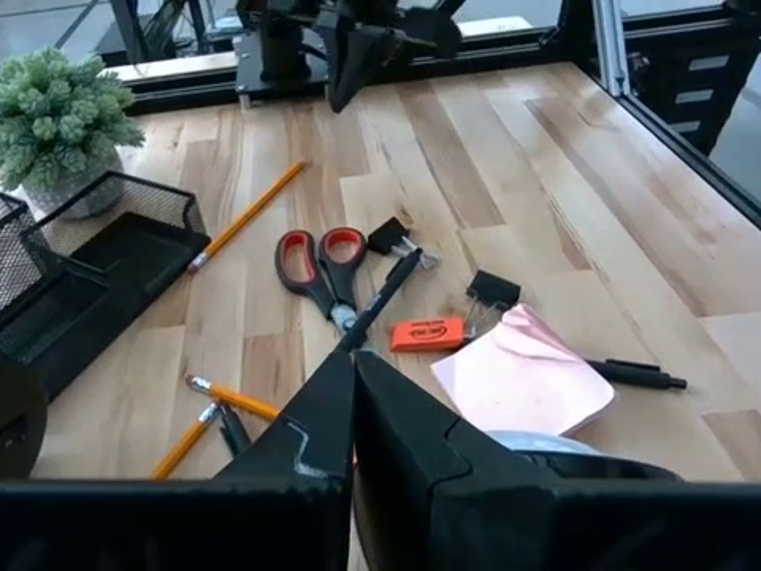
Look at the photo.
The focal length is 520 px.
### If you slide a card upward over the picture from the bottom, which of the pencil at pixel (273,191) or the orange eraser at pixel (435,333) disappears sooner?
the orange eraser

### If this camera image were flipped horizontally once, which side of the pencil at pixel (273,191) would the orange eraser at pixel (435,333) be on: right or left?
left

### Scanning this photo from top to bottom, which of the orange eraser at pixel (435,333) or the pencil at pixel (273,191) do you reach last?
the orange eraser

### Which way could the pencil at pixel (273,191) slide in the image and risk hitting the orange eraser at pixel (435,333), left or right?
right

